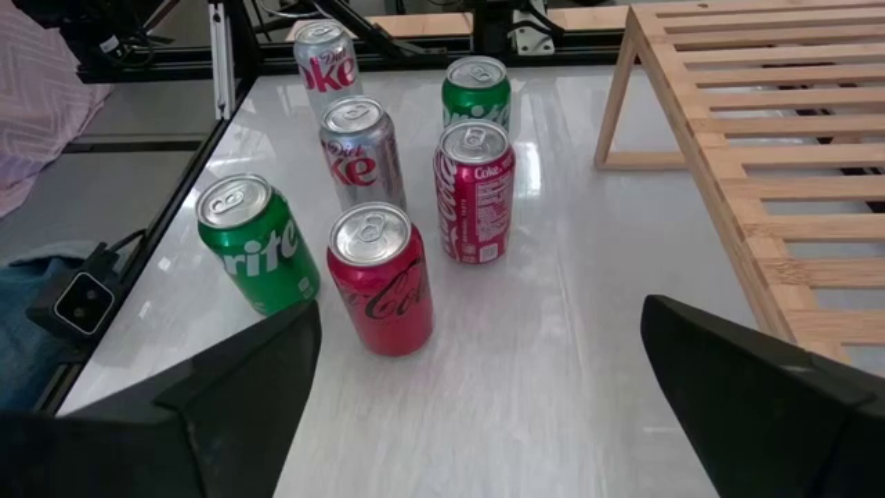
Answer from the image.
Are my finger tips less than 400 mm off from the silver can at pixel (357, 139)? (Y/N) Y
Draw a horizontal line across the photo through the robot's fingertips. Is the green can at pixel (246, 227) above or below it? In the photo, the green can at pixel (246, 227) is above the robot's fingertips.
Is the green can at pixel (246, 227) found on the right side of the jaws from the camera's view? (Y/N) N
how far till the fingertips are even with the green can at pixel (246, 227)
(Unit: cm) Roughly 20.0 cm.
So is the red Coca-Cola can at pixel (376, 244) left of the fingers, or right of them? Confirmed: left.
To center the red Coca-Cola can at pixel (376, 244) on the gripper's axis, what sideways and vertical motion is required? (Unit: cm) The in-plane displacement from the gripper axis to the red Coca-Cola can at pixel (376, 244) amounts to 5.1 cm to the left and 4.3 cm down.
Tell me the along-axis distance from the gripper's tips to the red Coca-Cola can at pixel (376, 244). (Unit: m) The red Coca-Cola can at pixel (376, 244) is 0.173 m ahead.
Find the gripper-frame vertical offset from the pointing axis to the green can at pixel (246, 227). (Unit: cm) The gripper's vertical error to the green can at pixel (246, 227), expressed in its own frame, is 4.1 cm down.
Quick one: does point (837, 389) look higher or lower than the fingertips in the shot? In the shot, point (837, 389) appears lower than the fingertips.
